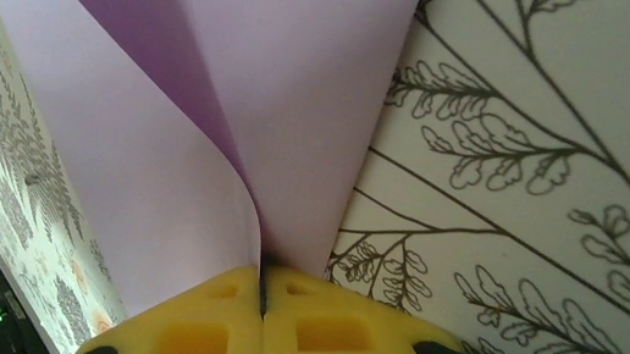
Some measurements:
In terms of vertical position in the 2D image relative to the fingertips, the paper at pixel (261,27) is further up.
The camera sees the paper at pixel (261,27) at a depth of 7cm.
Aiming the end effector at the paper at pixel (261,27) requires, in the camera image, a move up.
